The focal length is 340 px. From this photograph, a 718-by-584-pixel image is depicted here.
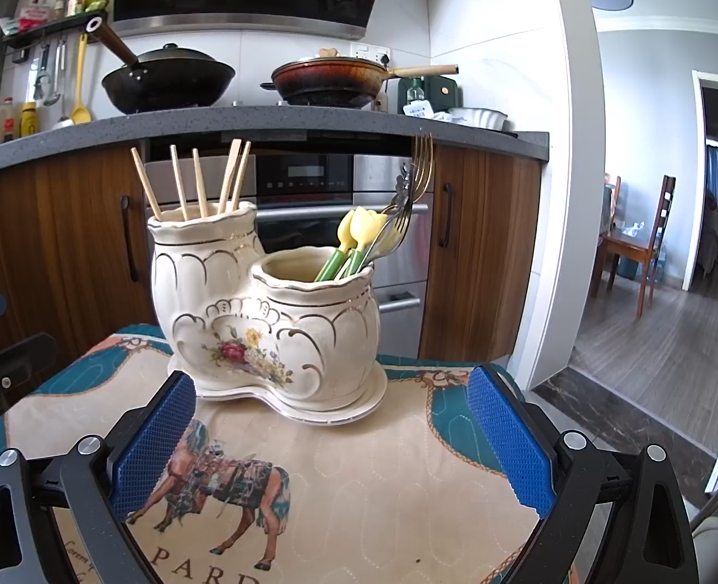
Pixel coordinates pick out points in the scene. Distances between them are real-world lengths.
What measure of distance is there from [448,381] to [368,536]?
0.549ft

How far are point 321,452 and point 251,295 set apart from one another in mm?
117

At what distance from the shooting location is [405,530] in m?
0.156

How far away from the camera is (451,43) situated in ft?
3.448

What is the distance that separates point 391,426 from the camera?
0.239 m

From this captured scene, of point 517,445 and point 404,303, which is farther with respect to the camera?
point 404,303

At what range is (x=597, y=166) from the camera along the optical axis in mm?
852

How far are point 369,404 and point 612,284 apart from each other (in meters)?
2.627

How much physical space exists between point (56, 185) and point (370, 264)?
1.861 feet

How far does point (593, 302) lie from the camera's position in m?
1.800

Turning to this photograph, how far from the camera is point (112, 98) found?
22.00 inches

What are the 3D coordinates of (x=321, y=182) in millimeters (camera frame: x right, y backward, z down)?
(-68, -612, -206)

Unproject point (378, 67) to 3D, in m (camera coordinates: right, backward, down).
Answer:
(0.062, -0.749, -0.585)

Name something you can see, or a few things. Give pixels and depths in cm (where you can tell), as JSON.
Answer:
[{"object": "quilted horse-print mat", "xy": [360, 491], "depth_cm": 18.4}, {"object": "cream ceramic double utensil holder", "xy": [266, 315], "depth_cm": 20.3}, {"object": "grey counter", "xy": [277, 125], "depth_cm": 51.1}, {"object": "wooden floor", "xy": [663, 342]}]

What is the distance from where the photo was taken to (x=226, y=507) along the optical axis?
16.3 cm

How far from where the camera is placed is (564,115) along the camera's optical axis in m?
0.747

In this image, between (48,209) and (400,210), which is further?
(48,209)

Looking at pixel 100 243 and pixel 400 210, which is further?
pixel 100 243
